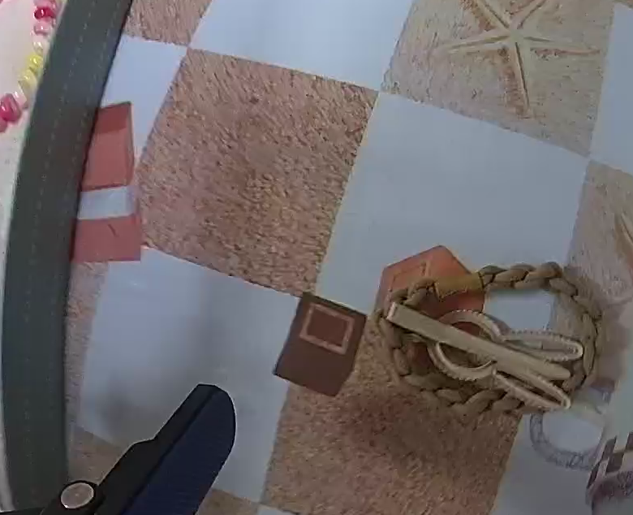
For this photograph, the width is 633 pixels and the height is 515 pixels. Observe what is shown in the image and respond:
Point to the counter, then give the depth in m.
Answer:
[303,15], 0.149 m

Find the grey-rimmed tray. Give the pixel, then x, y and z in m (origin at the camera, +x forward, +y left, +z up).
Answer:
(63,145), at (0.140, 0.081, 0.033)

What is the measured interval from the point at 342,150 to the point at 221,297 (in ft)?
0.180

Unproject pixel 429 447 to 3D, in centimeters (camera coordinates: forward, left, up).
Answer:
(13.3, -3.0, -5.5)

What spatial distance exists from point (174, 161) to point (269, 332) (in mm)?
60

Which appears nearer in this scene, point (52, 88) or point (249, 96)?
point (52, 88)

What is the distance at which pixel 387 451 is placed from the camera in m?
0.135

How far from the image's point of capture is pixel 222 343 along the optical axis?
144 mm

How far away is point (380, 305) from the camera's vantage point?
0.454ft

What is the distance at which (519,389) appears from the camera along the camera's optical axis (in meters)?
0.131

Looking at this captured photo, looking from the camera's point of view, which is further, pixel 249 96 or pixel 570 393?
pixel 249 96

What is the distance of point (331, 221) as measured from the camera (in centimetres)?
14.2

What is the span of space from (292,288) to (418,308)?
1.40 inches

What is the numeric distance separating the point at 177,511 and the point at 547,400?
0.104 meters

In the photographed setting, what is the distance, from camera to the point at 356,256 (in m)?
0.140

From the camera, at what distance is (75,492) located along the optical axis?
0.075 metres

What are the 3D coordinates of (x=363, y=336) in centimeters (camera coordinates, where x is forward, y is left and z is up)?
(13.8, -1.3, -2.2)

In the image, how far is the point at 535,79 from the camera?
137 millimetres

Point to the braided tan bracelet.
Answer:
(525,278)
